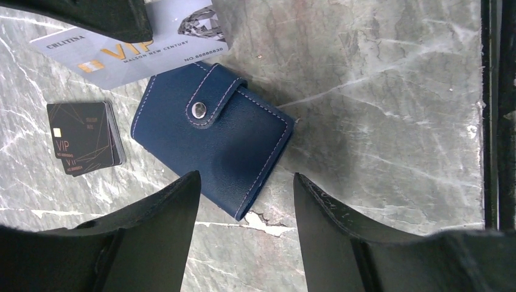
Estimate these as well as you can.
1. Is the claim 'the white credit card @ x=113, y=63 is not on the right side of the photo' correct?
yes
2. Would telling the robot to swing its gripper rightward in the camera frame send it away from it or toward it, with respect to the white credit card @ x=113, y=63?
away from it
